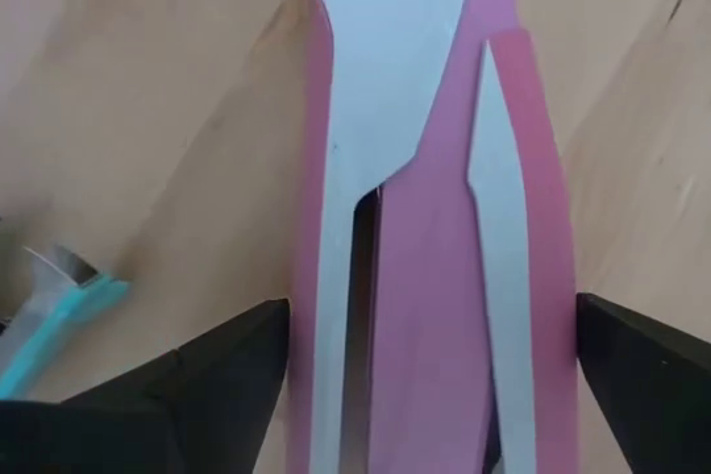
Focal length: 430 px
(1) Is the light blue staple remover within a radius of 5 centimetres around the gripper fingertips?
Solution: Nope.
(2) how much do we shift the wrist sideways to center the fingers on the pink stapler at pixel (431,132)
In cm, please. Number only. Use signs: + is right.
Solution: -0.3
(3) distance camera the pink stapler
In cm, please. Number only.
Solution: 9.0
